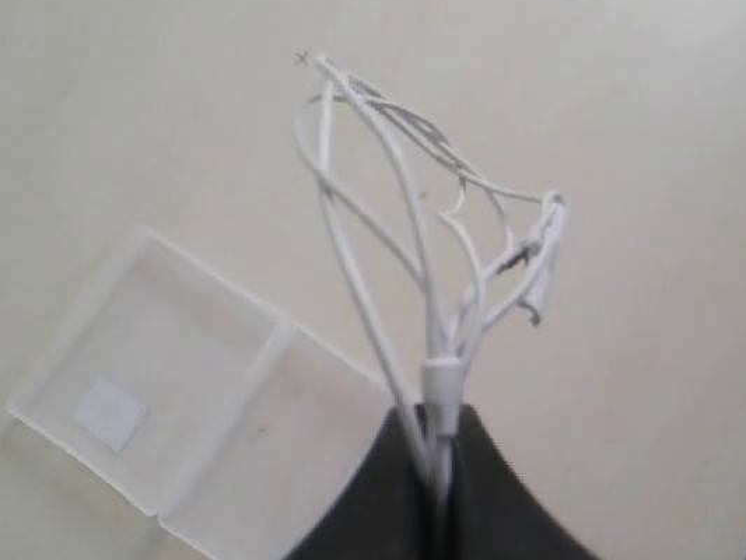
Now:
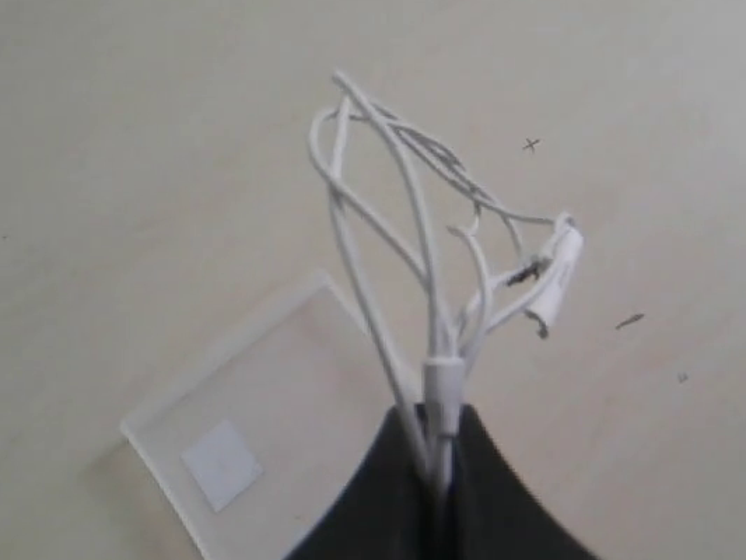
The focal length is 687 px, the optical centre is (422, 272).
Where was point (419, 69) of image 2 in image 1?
[186, 7]
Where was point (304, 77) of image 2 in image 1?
[76, 39]
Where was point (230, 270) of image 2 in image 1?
[62, 246]
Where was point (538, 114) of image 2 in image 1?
[308, 30]
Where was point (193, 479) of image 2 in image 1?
[88, 433]
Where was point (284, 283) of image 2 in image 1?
[117, 245]
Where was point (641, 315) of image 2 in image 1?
[431, 195]
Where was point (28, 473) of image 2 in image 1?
out of view
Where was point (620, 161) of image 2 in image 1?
[389, 61]
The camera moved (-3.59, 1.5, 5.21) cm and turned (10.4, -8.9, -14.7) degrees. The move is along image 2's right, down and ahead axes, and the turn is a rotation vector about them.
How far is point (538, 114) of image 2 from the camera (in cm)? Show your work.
In image 1: (308, 30)
Lens distortion: small
Corrected for the turn = (308, 30) rotated by (-10.4, 8.9, 14.7) degrees = (464, 157)
Disparity in x = 464 − 538 = -74 px
Pixels from centre = 464 − 422 = 42 px
Depth = (focal length × move right − pixels from centre × move ahead) ÷ disparity = (687 × (-3.59) − 42 × 5.21) ÷ (-74) = (-2466.33 − 218.82) ÷ (-74) = -2685.15 ÷ (-74) = 36.3 cm
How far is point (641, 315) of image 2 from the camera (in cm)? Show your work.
In image 1: (431, 195)
Lens distortion: small
Corrected for the turn = (431, 195) rotated by (-10.4, 8.9, 14.7) degrees = (541, 337)
Disparity in x = 541 − 641 = -100 px
Pixels from centre = 541 − 422 = 119 px
Depth = (focal length × move right − pixels from centre × move ahead) ÷ disparity = (687 × (-3.59) − 119 × 5.21) ÷ (-100) = (-2466.33 − 619.99) ÷ (-100) = -3086.32 ÷ (-100) = 30.9 cm
